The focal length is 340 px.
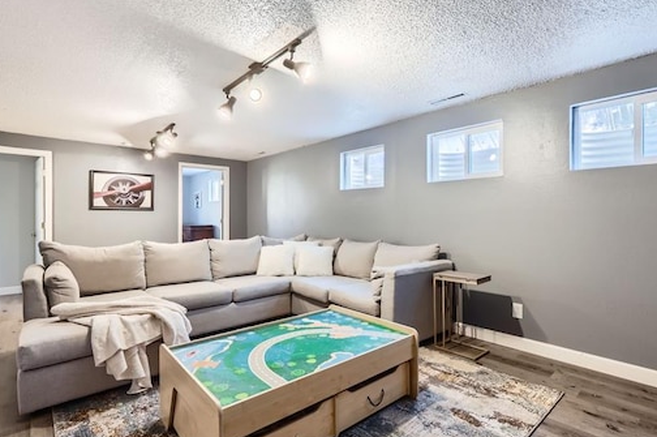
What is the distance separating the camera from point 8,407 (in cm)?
212

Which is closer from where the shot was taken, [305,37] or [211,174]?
[305,37]

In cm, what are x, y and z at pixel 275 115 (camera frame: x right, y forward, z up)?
(-57, 377, 114)

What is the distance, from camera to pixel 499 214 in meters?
3.03

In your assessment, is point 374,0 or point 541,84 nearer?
point 374,0

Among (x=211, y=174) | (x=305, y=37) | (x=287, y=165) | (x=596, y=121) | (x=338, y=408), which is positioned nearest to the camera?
(x=338, y=408)

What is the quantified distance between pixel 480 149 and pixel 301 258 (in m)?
2.31

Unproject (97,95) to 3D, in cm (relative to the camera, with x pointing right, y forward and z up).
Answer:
(-212, 323, 113)

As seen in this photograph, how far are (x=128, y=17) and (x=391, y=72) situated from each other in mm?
1762

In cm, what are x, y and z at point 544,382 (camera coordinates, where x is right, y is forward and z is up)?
(151, 226, -115)

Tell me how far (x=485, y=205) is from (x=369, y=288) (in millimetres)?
1366

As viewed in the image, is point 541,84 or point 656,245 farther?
point 541,84

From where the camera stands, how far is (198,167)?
619 centimetres

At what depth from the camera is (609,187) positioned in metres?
2.43

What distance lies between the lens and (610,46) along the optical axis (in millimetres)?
2148

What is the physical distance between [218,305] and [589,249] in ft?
10.5

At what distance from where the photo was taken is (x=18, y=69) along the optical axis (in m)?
2.68

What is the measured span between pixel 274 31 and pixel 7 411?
2752 millimetres

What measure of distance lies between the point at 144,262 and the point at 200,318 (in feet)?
2.86

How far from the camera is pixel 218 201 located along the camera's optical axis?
7836 millimetres

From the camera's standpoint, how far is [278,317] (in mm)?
3695

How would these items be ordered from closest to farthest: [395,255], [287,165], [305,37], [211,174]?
[305,37]
[395,255]
[287,165]
[211,174]

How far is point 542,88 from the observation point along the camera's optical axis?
9.08 ft
